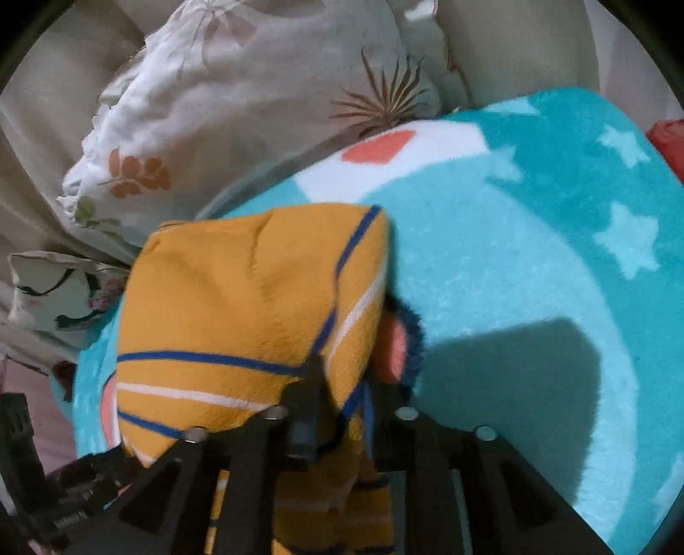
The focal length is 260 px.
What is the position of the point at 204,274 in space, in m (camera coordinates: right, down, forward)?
(-0.081, -0.011, 0.146)

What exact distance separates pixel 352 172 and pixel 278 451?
7.17 inches

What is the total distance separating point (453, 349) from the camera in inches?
4.17

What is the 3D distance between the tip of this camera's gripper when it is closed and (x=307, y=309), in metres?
0.033

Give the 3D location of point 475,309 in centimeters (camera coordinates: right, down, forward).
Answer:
(6.2, 0.7, 10.7)

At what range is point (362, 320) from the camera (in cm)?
11.1

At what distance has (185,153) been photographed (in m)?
0.175

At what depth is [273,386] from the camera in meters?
0.115

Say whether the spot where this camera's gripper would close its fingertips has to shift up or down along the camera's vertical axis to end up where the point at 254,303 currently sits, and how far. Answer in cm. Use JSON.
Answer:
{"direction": "up", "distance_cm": 3.1}

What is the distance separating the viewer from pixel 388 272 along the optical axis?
0.136 meters

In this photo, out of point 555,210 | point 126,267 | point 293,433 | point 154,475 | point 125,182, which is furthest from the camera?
point 126,267

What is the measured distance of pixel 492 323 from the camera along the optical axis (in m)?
0.101

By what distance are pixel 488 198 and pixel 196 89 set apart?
212mm

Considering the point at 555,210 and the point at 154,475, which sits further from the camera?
the point at 555,210

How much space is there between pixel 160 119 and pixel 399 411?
9.81 inches

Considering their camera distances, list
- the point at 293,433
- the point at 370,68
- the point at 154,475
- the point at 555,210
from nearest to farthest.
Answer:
the point at 154,475 < the point at 293,433 < the point at 555,210 < the point at 370,68

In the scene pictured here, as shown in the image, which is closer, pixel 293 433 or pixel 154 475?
pixel 154 475

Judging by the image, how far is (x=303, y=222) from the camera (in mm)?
154

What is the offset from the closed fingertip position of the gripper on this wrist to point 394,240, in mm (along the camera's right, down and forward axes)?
(30, -66, 12)

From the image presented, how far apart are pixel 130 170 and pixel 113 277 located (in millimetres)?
323

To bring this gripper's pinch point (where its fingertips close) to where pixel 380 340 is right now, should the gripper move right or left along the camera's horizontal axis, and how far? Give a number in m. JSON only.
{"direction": "right", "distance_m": 0.020}

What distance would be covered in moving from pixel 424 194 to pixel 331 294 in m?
0.082

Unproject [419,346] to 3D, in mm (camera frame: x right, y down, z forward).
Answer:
(37, 24, 114)

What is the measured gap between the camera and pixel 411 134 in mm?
171

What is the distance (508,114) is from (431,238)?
5.99 inches

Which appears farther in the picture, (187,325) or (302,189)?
(302,189)

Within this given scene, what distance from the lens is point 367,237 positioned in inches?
5.10
